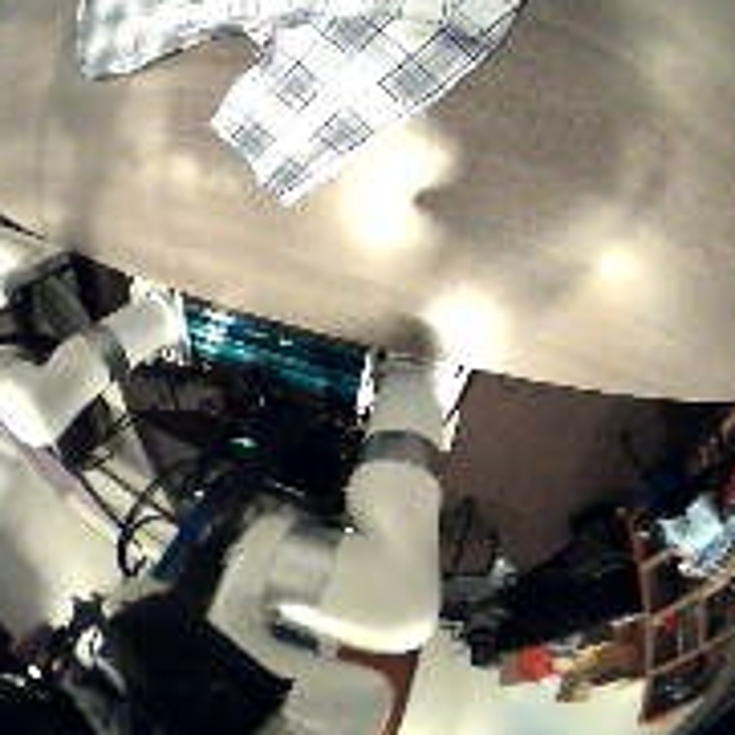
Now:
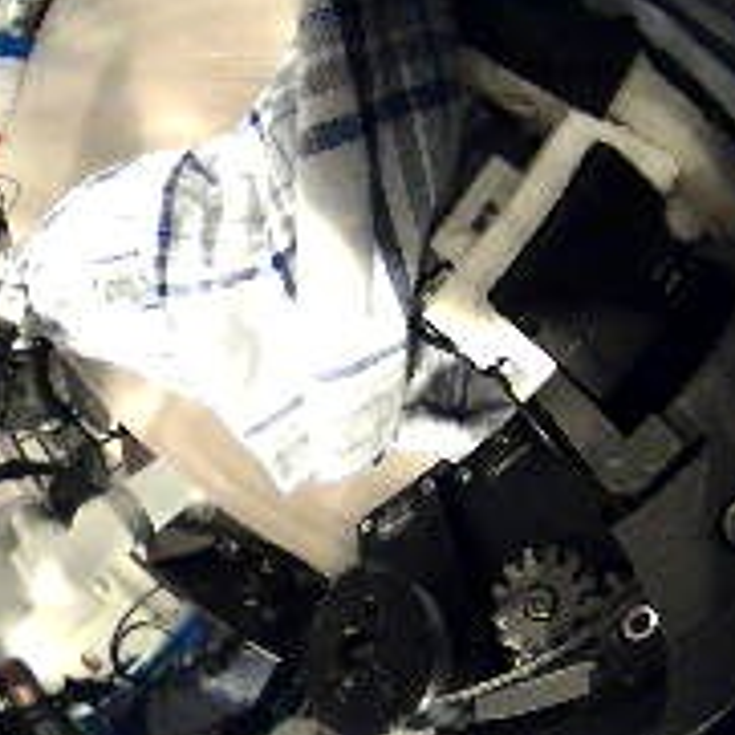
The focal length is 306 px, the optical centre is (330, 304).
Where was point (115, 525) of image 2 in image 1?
[87, 351]
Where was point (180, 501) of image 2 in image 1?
[152, 331]
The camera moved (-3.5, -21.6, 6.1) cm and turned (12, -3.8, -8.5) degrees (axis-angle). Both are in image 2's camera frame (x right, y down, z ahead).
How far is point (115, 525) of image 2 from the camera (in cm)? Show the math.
Match in image 1: (87, 351)
Lens distortion: too large to triangulate
Depth by eye ≈ 31.0 cm
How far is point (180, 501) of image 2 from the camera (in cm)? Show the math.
Match in image 1: (152, 331)
Lens distortion: too large to triangulate
Depth by eye ≈ 40.8 cm
